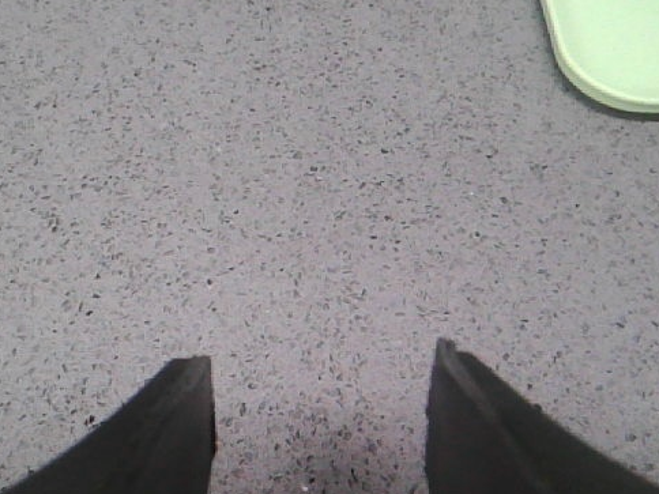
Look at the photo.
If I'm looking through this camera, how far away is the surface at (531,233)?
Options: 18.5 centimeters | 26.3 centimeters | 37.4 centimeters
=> 26.3 centimeters
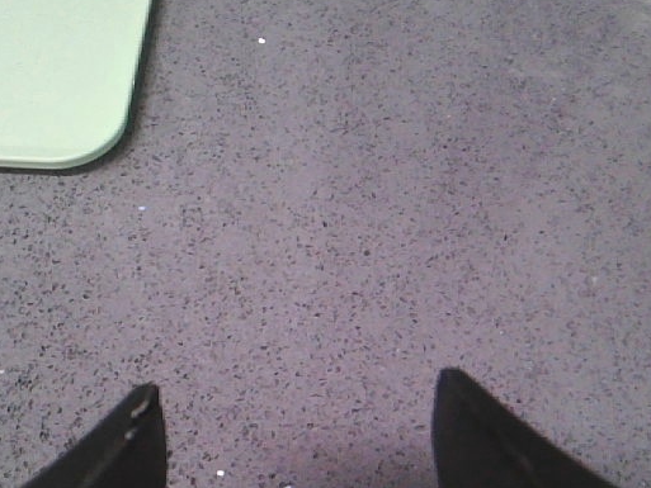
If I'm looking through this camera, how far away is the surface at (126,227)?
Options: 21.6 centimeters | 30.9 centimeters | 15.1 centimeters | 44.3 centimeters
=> 30.9 centimeters
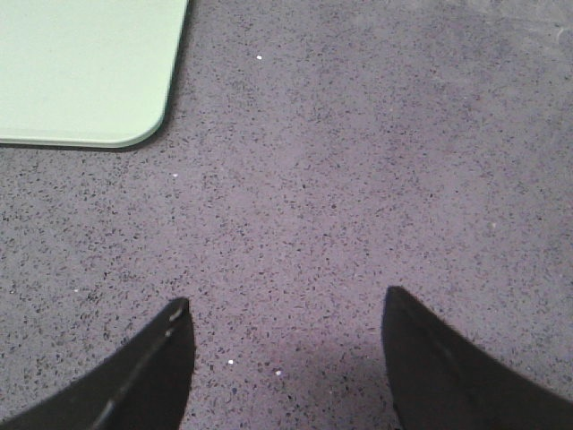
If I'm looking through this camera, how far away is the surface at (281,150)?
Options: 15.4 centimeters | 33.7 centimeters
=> 33.7 centimeters
